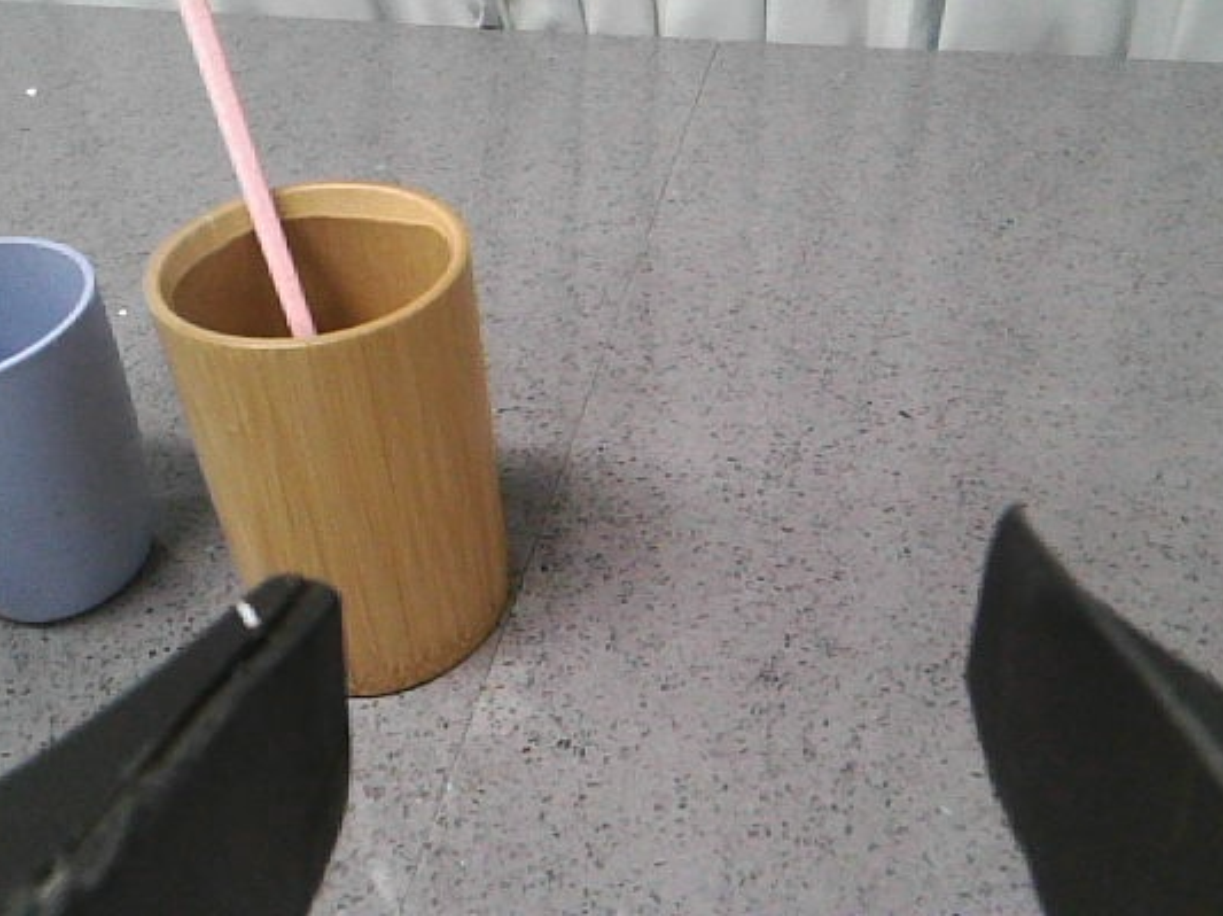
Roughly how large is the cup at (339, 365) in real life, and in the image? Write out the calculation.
Real span ≈ 14.9 cm
Edge pixels: (282, 189), (438, 672)
Span in pixels = √((438 - 282)² + (672 - 189)²) = 508 px
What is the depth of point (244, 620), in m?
0.10
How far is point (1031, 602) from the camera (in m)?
0.10
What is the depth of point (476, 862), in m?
0.30
